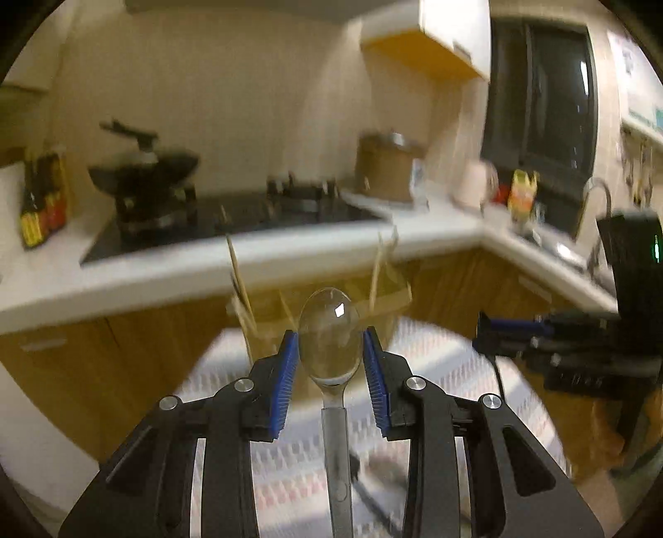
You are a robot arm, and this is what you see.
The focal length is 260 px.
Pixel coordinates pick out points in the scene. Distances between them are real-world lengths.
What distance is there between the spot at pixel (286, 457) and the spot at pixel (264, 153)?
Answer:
I get 93.3 cm.
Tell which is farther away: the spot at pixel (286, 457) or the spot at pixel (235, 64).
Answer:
I think the spot at pixel (235, 64).
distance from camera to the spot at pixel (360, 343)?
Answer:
I'd estimate 12.2 cm.
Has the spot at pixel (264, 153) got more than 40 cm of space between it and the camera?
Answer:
yes
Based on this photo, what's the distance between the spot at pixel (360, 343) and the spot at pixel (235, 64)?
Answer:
Just about 97.9 cm.
